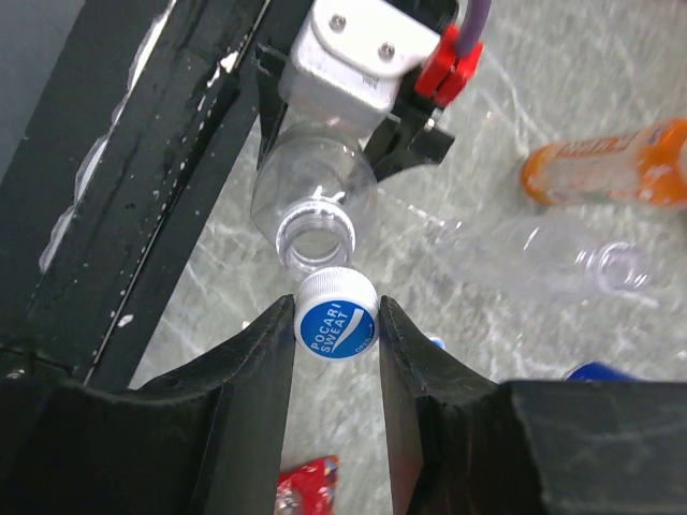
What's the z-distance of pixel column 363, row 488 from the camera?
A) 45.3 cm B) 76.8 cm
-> A)
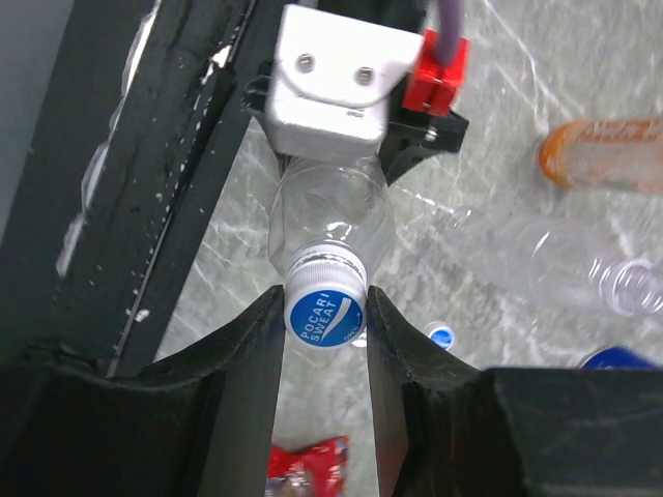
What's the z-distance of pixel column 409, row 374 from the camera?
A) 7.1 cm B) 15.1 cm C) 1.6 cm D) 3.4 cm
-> A)
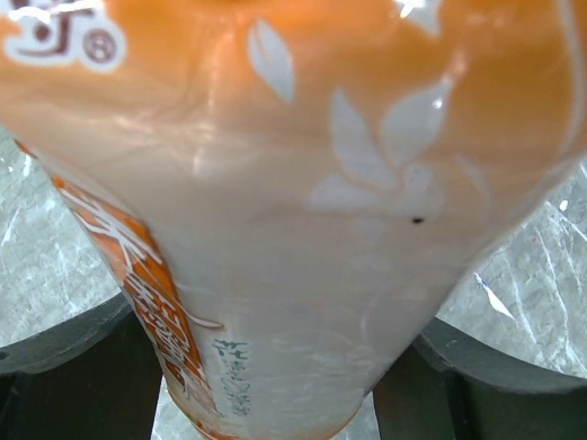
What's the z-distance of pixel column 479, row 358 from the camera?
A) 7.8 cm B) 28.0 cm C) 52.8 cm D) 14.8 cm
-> A)
